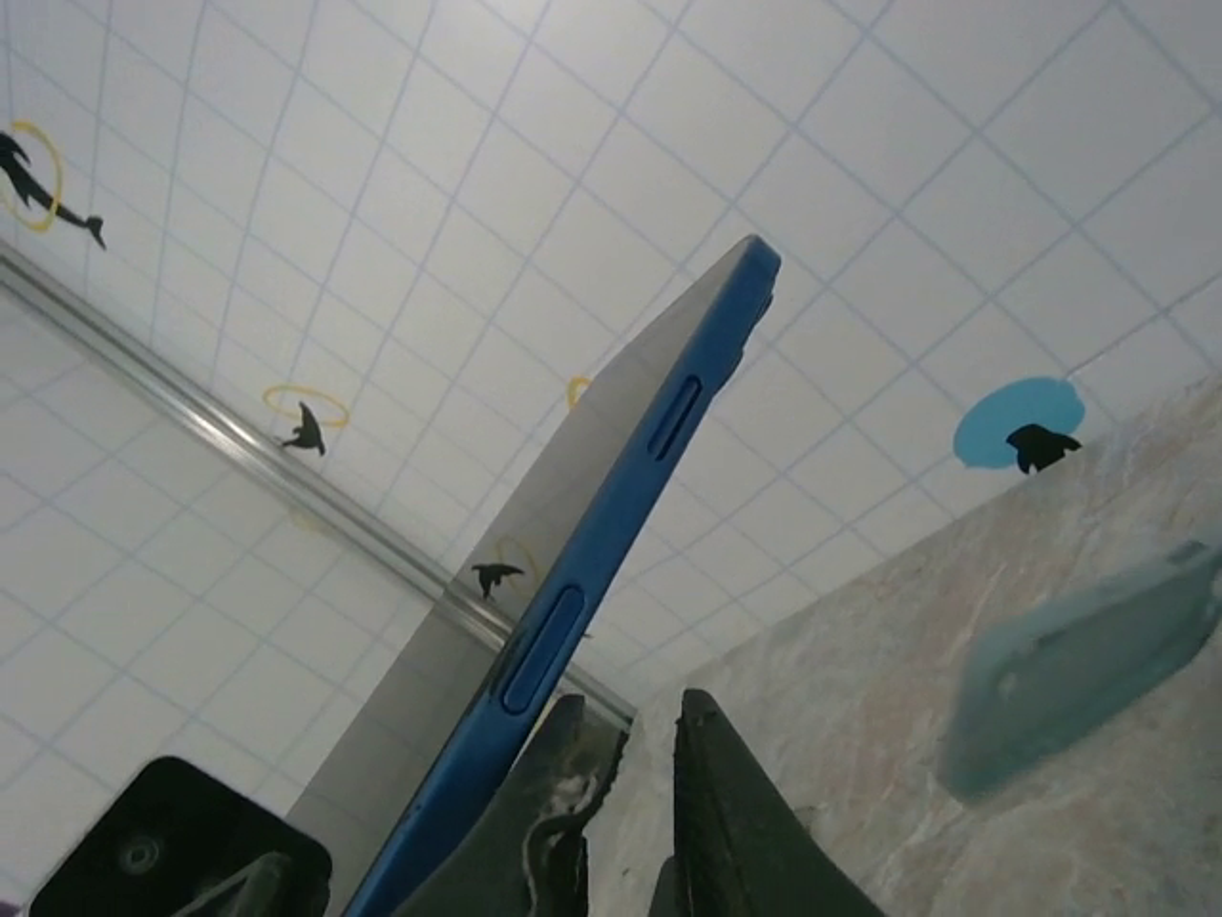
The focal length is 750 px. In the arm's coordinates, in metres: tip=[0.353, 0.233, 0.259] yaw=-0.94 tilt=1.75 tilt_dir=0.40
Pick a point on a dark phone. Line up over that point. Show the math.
Dark phone: pixel (180, 831)
Where the gripper would land: (634, 732)
Offset right in the image ≈ -0.111 m
Offset up in the image ≈ 0.063 m (as if seen from straight overhead; perspective puts the point's pixel below the landing spot)
Image right, in the arm's axes = (cos(yaw), sin(yaw)) = (cos(-0.94), sin(-0.94)) = (0.590, -0.808)
Image up, in the arm's axes = (-sin(yaw), cos(yaw)) = (0.808, 0.590)
Move = offset right · image right + offset up · image up = -0.111 · (0.590, -0.808) + 0.063 · (0.808, 0.590) = (-0.015, 0.127) m
New position = tip + move = (0.353, 0.233) + (-0.015, 0.127) = (0.338, 0.360) m
Length of the move = √((-0.015)² + 0.127²) = 0.128 m
Lined up already (within 0.02 m)? 0.128 ≥ 0.02, so no
